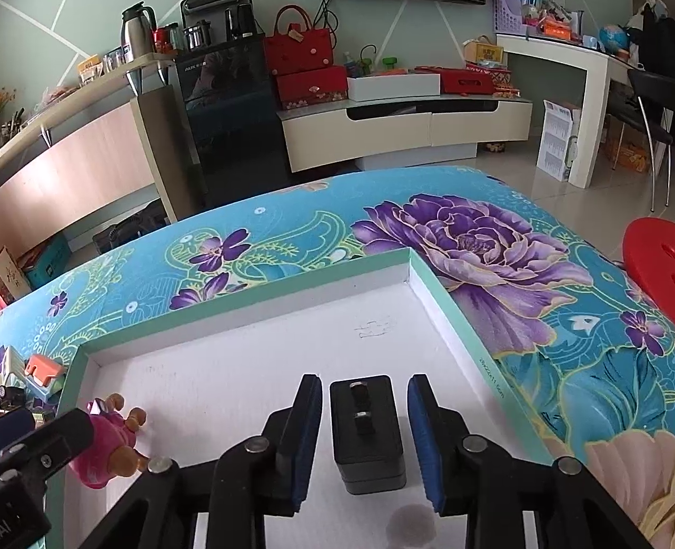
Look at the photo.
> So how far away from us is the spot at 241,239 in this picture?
32.9 centimetres
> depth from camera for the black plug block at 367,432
11.0 centimetres
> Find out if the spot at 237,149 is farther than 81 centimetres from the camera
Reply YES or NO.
YES
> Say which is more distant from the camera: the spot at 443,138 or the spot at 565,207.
the spot at 443,138
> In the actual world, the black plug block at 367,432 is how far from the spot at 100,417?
15.5 centimetres
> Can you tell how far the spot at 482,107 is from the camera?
134.2 centimetres
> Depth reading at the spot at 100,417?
13.7 centimetres
